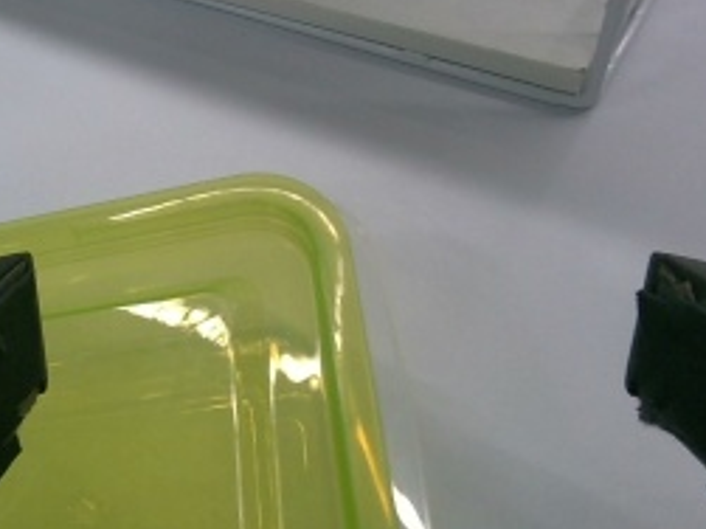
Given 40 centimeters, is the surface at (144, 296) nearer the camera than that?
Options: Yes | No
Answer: Yes
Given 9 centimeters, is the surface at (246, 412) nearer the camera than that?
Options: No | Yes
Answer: No
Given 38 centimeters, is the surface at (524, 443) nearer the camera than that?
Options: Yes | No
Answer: Yes
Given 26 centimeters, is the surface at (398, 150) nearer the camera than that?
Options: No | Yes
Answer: Yes
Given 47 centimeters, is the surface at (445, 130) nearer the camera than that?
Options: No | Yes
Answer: Yes
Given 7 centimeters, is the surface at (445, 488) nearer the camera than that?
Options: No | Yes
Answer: No
